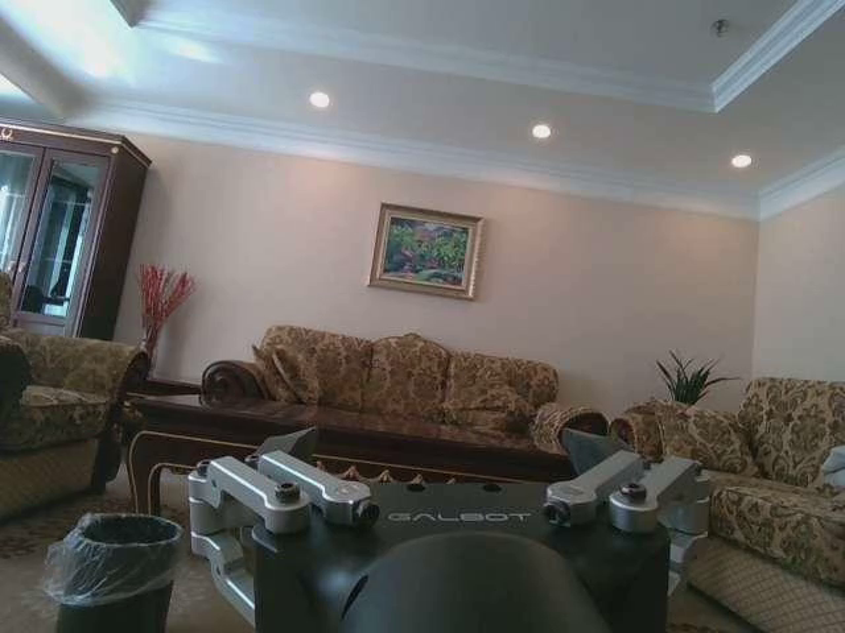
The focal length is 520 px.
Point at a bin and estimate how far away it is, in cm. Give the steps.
Location: (112, 571)
Edges: (45, 572), (174, 572)
Size in pixels = 174 - 45 = 129 px
Physical size: about 25.8 cm
Depth = focal length * physical size / size in pixels = 520 * 25.8 / 129 = 104.0 cm
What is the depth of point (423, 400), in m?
3.473
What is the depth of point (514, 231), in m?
4.007
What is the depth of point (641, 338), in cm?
393.5
